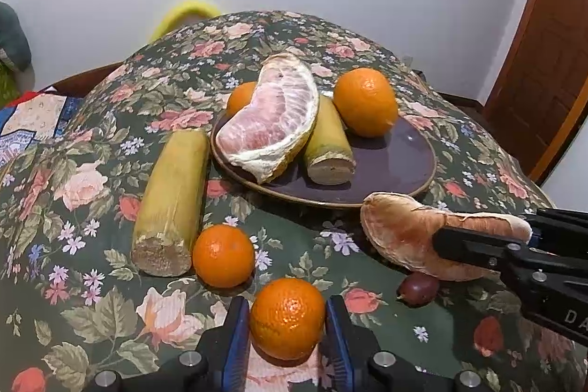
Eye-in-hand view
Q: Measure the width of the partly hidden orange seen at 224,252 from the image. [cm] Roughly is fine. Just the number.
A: 3
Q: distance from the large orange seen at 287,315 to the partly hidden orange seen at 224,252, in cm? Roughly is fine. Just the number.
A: 5
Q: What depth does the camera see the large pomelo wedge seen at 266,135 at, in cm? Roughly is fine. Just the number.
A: 18
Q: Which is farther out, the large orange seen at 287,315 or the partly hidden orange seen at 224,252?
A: partly hidden orange
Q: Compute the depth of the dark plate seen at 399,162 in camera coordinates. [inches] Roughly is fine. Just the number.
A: 9
